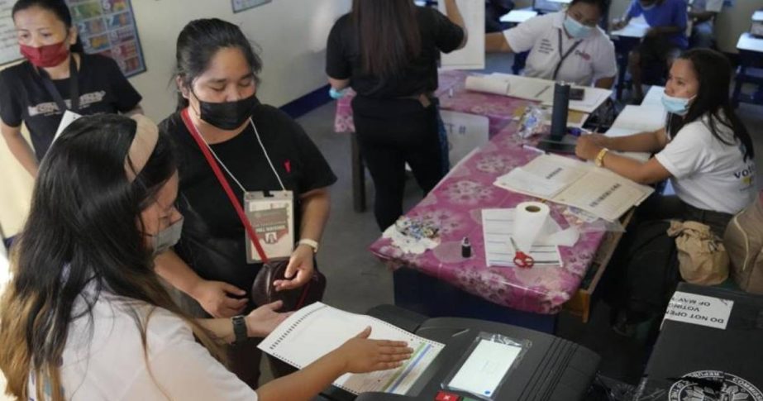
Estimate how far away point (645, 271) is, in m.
1.894
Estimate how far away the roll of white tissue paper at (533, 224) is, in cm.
166.3
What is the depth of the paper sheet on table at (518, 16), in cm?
507.6
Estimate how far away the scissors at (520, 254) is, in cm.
161.0
